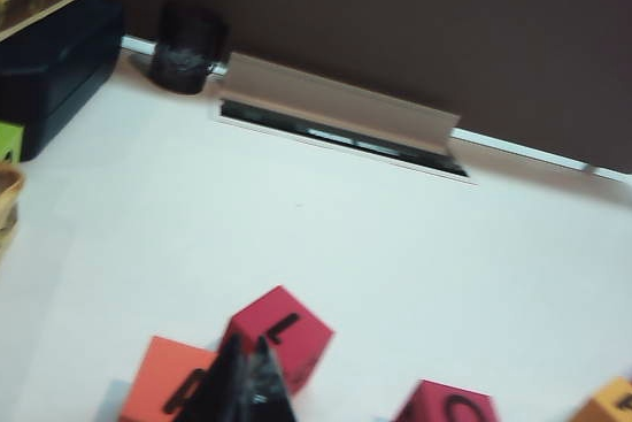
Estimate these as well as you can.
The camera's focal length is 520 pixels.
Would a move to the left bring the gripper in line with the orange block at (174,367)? yes
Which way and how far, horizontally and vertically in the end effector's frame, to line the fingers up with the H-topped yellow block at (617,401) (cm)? Move the gripper 24.2 cm to the right and 26.9 cm down.
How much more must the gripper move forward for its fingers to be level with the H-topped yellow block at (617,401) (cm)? The H-topped yellow block at (617,401): 18.2 cm.
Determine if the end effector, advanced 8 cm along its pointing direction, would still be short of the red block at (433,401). yes
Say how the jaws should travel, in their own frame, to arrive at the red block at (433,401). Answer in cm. Measured from the fingertips in the gripper's frame, the red block at (433,401) lies 9.2 cm to the right, 21.3 cm down and 14.2 cm forward.
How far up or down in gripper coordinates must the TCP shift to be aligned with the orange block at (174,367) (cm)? In the end effector's frame, the vertical correction needed to align with the orange block at (174,367) is 16.2 cm down.
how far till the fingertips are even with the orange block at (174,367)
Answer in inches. Approx. 4.9 in.
